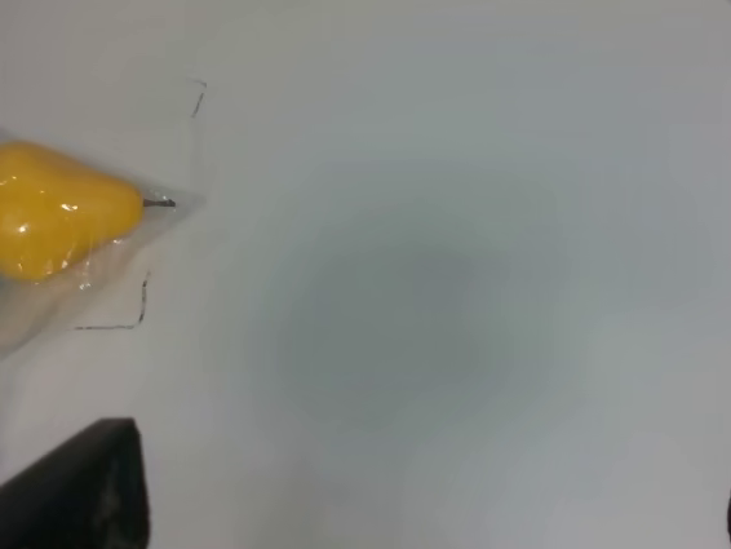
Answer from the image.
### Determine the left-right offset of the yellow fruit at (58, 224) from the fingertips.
7.3 inches left

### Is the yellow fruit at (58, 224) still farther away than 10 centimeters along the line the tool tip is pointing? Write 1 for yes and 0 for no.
1

